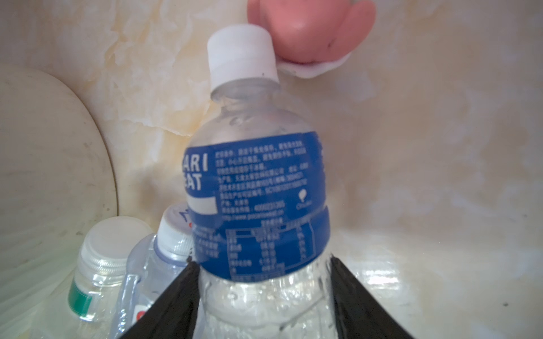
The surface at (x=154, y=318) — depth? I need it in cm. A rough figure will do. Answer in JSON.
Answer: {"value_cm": 6}
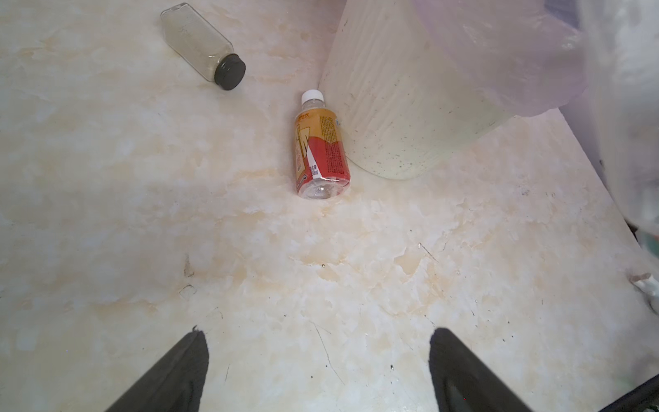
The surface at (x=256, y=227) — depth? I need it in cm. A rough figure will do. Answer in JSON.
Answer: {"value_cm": 30}
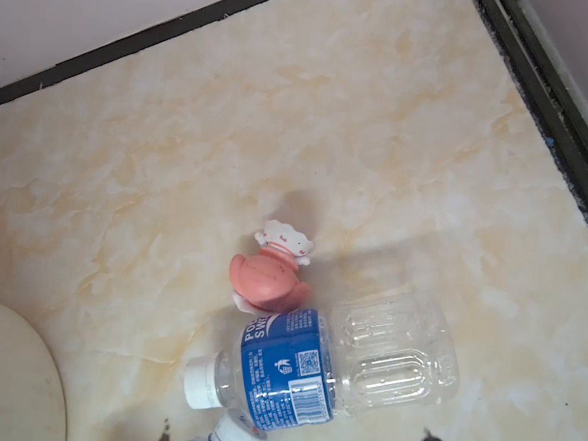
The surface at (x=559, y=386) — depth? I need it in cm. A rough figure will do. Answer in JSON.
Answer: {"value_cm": 24}
